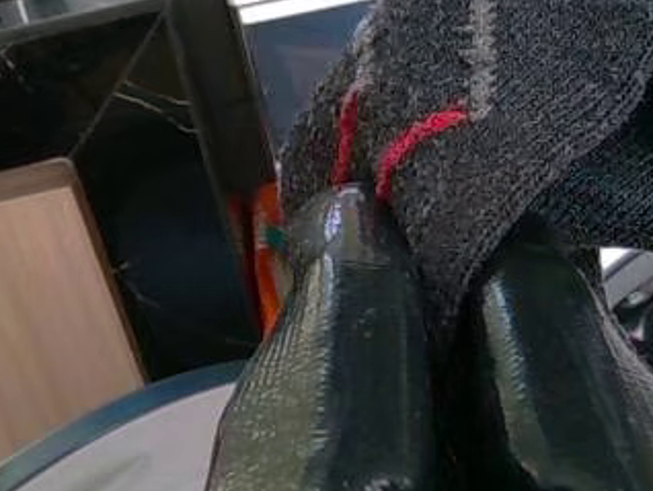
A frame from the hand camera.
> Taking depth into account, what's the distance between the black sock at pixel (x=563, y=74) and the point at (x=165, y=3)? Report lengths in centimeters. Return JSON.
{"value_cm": 51.5}
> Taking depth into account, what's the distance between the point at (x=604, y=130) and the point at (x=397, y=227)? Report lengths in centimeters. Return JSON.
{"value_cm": 2.3}
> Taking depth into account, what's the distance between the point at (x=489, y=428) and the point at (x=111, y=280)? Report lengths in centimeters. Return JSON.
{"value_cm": 61.2}
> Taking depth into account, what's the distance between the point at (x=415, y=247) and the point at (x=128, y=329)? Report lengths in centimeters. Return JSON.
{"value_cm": 61.0}
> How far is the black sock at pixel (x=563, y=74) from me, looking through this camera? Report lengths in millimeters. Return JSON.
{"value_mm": 80}
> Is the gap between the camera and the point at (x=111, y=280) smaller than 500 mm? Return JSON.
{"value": false}
